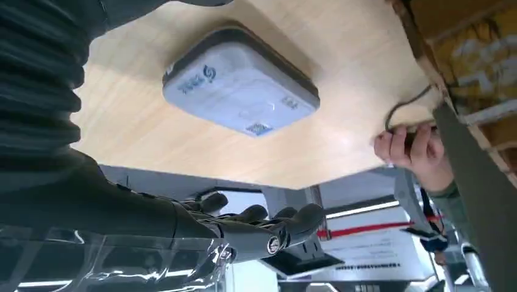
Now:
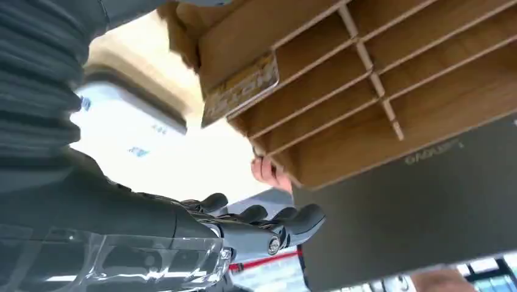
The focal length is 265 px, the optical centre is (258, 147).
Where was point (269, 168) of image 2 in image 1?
[401, 146]
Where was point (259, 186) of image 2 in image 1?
[374, 163]
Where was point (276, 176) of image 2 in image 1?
[410, 156]
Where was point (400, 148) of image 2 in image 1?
out of view
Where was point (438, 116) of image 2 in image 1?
out of view
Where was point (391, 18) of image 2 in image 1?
out of view
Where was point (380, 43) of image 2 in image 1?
out of view
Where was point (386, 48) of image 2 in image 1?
out of view
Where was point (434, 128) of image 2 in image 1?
out of view
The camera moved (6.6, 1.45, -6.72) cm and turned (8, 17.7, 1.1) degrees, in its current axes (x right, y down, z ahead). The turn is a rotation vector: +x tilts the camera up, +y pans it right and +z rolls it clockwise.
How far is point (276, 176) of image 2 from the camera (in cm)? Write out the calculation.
Same point in image 1: (410, 156)
Lens distortion: small
Without the rotation = (410, 156) rotated by (-8, -17.7, -1.1) degrees = (317, 189)
Parallax in x = 317 - 276 = 41 px
Pixels from centre = 317 - 258 = 59 px
Depth = (focal length × move right - pixels from centre × move ahead) / parallax = (265 × 6.6 - 59 × (-6.72)) / 41 = (1749 - (-396.48)) / 41 = 2145.48 / 41 = 52.3 cm
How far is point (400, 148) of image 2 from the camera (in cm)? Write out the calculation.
Same point in image 1: out of view, so can't triangulate
Estimated depth ≈ 22.3 cm
